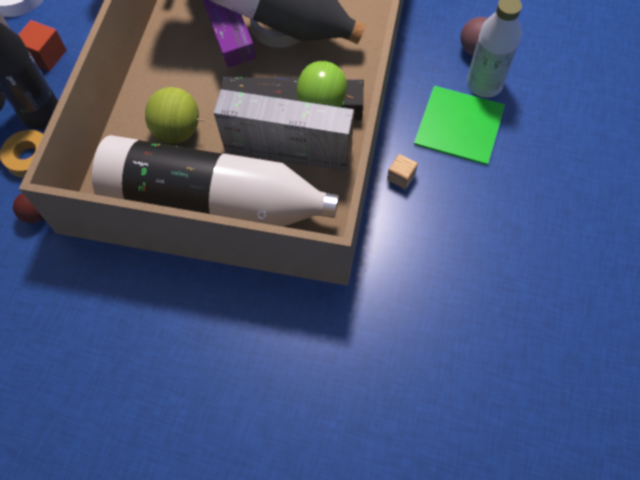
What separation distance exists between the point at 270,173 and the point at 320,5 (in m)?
0.275

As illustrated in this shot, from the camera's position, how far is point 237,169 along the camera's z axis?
83.3 cm

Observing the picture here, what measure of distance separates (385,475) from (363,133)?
1.532 ft

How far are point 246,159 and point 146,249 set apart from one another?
183 millimetres

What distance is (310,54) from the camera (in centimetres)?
102.4

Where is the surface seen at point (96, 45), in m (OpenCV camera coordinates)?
(-0.302, -0.263, 0.900)

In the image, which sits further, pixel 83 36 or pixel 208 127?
pixel 83 36

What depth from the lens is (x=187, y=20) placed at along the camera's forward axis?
1057mm

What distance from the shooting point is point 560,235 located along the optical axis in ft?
2.910

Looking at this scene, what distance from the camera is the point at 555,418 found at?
78.4 centimetres

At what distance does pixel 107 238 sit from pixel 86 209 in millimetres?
80

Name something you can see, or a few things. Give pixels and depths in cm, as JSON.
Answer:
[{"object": "bottle", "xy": [495, 50], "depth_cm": 89.8}]

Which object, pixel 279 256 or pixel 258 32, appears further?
pixel 258 32

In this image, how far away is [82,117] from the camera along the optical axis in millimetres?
896

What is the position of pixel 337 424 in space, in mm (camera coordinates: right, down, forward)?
(21, 217, 784)

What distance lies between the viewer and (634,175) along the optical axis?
0.925 meters

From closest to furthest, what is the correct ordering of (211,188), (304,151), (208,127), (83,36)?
1. (211,188)
2. (304,151)
3. (208,127)
4. (83,36)

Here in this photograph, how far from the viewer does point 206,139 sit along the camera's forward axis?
3.144 ft
